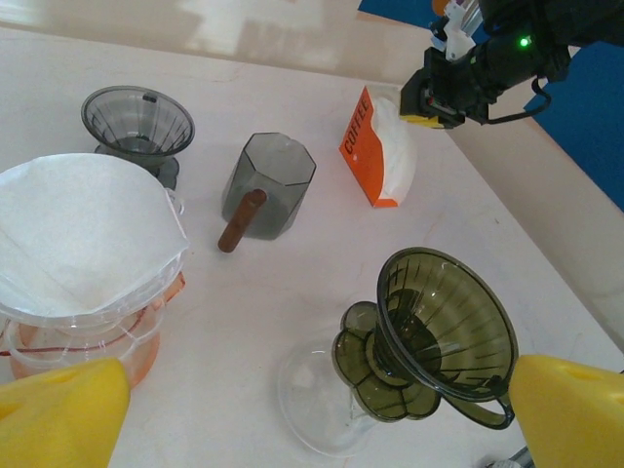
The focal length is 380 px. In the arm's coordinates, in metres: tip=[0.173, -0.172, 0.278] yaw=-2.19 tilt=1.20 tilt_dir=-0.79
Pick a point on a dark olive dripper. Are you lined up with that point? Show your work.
Dark olive dripper: at (447, 327)
Going straight down, the gripper lands: below the picture
Error right in the picture ≈ 0.159 m
Error up in the picture ≈ 0.101 m
Picture right, in the arm's axes = (cos(yaw), sin(yaw)) = (cos(-2.19), sin(-2.19)) = (-0.580, -0.814)
Picture up, in the arm's axes = (-sin(yaw), cos(yaw)) = (0.814, -0.580)
Move = error right × picture right + error up × picture up = 0.159 × (-0.580, -0.814) + 0.101 × (0.814, -0.580) = (-0.010, -0.188) m
Target = tip + move = (0.173, -0.172) + (-0.010, -0.188) = (0.163, -0.360) m
Distance to move = √((-0.010)² + (-0.188)²) = 0.188 m
Lined up (within 0.02 m)? 0.188 ≥ 0.02, so no
